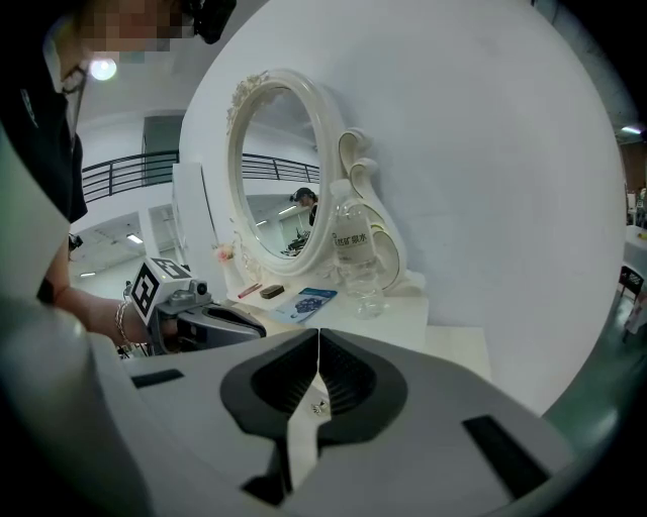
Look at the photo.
Which is closer to the camera if you compare the spot at pixel (414,345) and the spot at pixel (420,239)? Tell me briefly.
The spot at pixel (414,345) is closer to the camera.
camera to the spot at pixel (375,256) distance pls
Tell me briefly.
That's 23.2 cm.
Determine whether the spot at pixel (376,353) or the spot at pixel (401,263) is closer to the camera. Tell me briefly.
Going with the spot at pixel (376,353).
Roughly how far is the spot at pixel (376,353) from the spot at pixel (419,296) in the actual scene? Tell me briefly.
They're about 24.2 cm apart.
How far from the camera would you say the spot at pixel (331,388) is? Tell me briefly.
Estimated at 8.2 cm.
